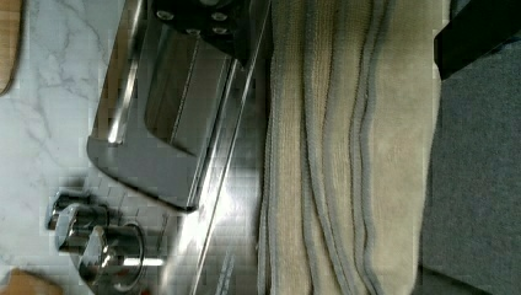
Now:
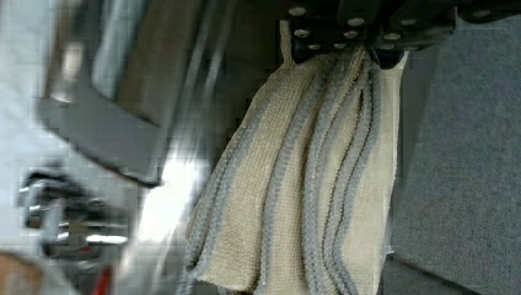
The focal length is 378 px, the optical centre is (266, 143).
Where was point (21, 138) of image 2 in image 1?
[41, 159]
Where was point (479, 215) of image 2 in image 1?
[479, 215]
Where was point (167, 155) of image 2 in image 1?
[204, 181]
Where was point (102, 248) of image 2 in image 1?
[141, 271]
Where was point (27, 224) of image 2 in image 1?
[62, 247]
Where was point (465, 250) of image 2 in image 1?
[466, 248]
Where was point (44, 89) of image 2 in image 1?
[94, 128]
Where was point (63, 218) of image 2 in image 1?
[105, 243]
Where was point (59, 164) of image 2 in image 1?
[78, 182]
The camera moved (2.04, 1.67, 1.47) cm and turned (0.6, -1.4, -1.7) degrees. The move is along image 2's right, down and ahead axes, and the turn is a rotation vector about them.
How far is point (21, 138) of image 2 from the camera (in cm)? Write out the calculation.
In image 1: (41, 159)
Lens distortion: small
With the camera's turn undone = (41, 159) rotated by (-0.6, 1.4, 1.7) degrees = (53, 156)
Disparity in x = 53 - 21 = 32 px
Pixels from centre = 53 - 266 = -213 px
Depth = (focal length * move right - pixels from centre * move ahead) / disparity = (378 * 2.04 - (-213) * 1.47) / 32 = (771.12 - (-313.11)) / 32 = 1084.23 / 32 = 33.9 cm
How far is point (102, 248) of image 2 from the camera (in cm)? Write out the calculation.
In image 1: (141, 271)
Lens distortion: small
With the camera's turn undone = (141, 271) rotated by (-0.6, 1.4, 1.7) degrees = (147, 271)
Disparity in x = 147 - 102 = 45 px
Pixels from centre = 147 - 266 = -119 px
Depth = (focal length * move right - pixels from centre * move ahead) / disparity = (378 * 2.04 - (-119) * 1.47) / 45 = (771.12 - (-174.93)) / 45 = 946.05 / 45 = 21.0 cm
